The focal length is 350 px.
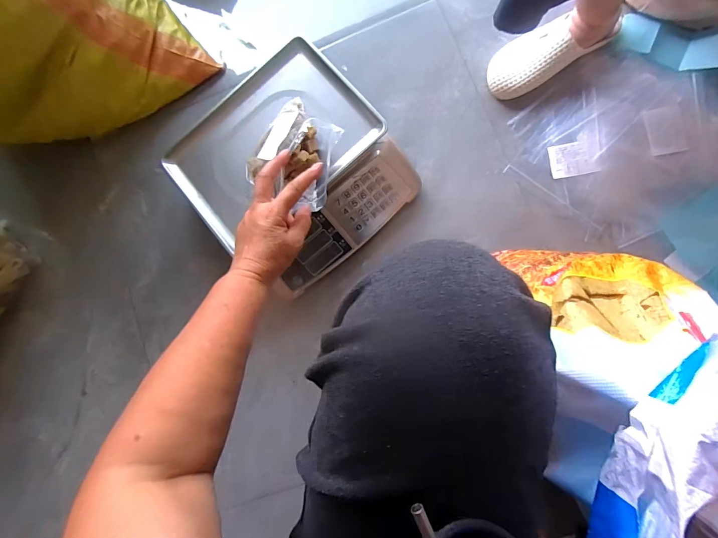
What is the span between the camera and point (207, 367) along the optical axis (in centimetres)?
31.1

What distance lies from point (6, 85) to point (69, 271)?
352 millimetres

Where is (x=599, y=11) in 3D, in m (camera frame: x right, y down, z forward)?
(0.383, -0.410, 0.564)

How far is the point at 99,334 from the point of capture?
29.08 inches

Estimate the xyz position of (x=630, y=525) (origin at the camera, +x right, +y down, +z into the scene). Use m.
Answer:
(0.185, 0.175, 0.242)

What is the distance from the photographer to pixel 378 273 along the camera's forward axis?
0.838ft

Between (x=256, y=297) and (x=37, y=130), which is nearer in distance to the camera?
(x=256, y=297)

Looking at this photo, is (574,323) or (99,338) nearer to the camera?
(574,323)

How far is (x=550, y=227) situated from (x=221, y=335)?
582mm

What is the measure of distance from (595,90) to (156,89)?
84.5 cm

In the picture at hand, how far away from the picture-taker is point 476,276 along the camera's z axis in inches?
8.72

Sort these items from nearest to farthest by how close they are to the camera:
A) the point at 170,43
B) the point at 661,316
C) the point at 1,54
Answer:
the point at 661,316
the point at 1,54
the point at 170,43

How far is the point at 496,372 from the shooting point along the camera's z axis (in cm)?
20.2

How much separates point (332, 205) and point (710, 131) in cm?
67.0

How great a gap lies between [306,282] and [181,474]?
411 millimetres

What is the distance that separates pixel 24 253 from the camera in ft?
2.45

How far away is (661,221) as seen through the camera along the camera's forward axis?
0.61 meters

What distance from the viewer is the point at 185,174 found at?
24.71 inches

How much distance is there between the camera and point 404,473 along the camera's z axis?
218 mm

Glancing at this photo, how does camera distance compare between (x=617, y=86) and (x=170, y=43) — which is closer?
(x=617, y=86)

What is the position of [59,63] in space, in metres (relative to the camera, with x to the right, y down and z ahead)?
(-0.522, -0.358, 0.619)

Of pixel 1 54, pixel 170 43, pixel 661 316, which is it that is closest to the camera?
pixel 661 316

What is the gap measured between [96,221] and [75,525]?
27.33 inches
